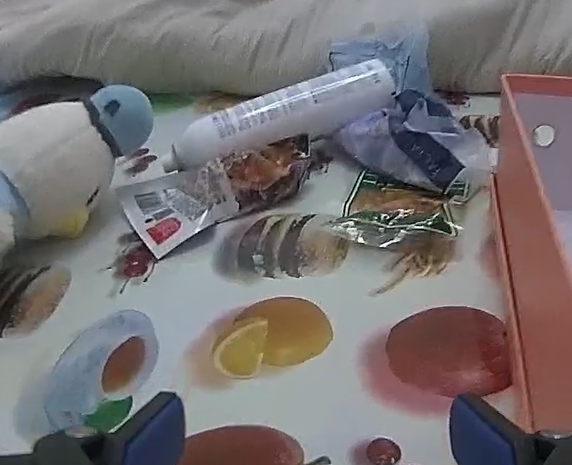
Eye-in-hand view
How far away from the viewer does the surface at [435, 318] sit? It's 15.0 in away.
How far away from the viewer does the surface at [133, 241] sit? It's 19.3 in away.
How far away from the viewer does the surface at [178, 84] sit? It's 30.1 in away.
How far away from the viewer does the surface at [477, 459] sit? It's 4.3 in away.
How far away from the viewer does the surface at [480, 45] sit? It's 27.2 in away.
How far away from the viewer does the surface at [88, 279] sit? It's 17.7 in away.
how far the surface at [377, 298] from the surface at [178, 84] My estimate is 18.6 in.
